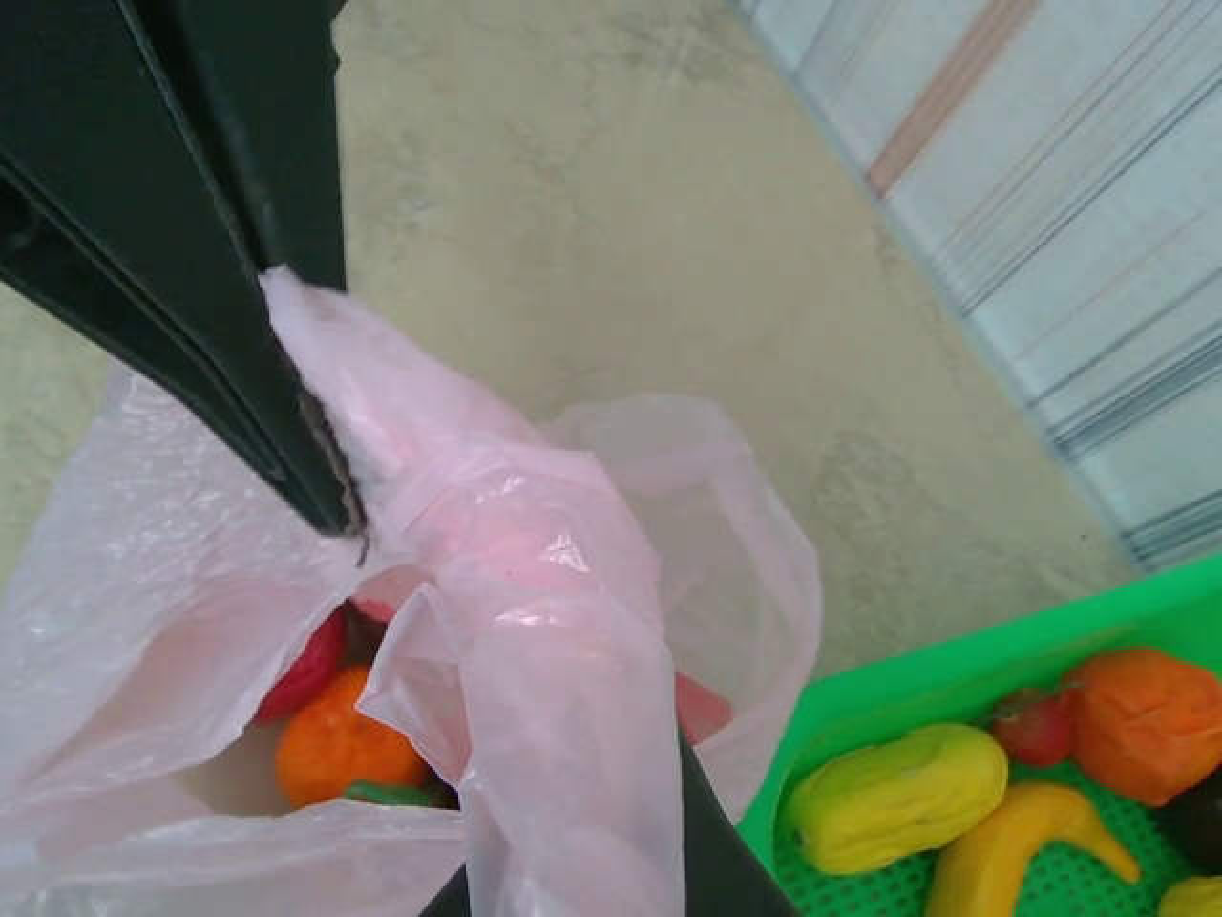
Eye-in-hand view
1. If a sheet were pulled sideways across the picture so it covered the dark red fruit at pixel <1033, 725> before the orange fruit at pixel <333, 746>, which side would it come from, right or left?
right
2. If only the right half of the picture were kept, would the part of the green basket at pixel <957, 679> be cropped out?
no
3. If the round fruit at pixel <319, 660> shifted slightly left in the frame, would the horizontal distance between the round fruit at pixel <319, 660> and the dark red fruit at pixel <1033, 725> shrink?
no
